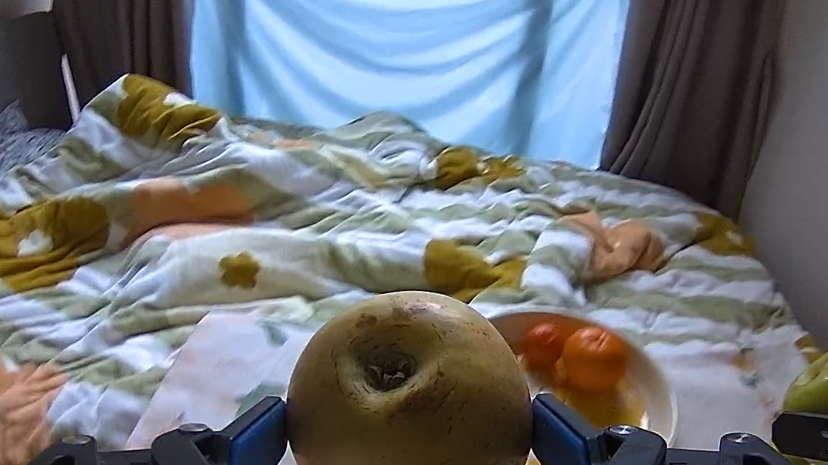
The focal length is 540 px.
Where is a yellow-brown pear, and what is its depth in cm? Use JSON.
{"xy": [409, 415], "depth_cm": 11.4}
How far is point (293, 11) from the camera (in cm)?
143.1
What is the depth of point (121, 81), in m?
1.036
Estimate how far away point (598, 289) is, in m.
0.933
